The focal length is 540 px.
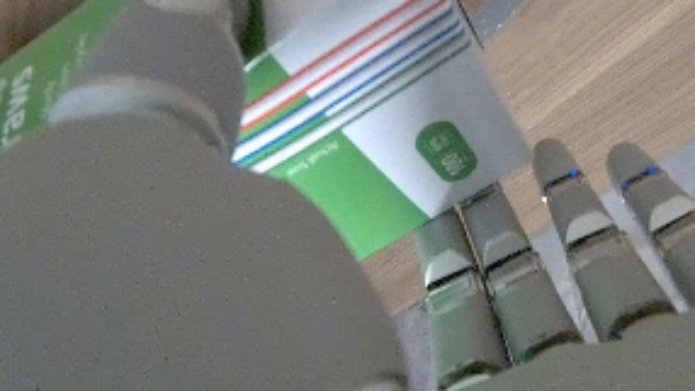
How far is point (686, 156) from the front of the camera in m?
0.418

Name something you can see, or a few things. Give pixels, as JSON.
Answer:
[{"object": "green box", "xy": [8, 151]}]

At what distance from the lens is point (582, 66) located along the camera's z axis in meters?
0.309

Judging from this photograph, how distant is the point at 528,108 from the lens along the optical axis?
0.344 meters

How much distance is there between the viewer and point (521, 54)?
0.971 feet

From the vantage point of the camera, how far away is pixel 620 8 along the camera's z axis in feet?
0.877

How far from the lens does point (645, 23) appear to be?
27.9cm
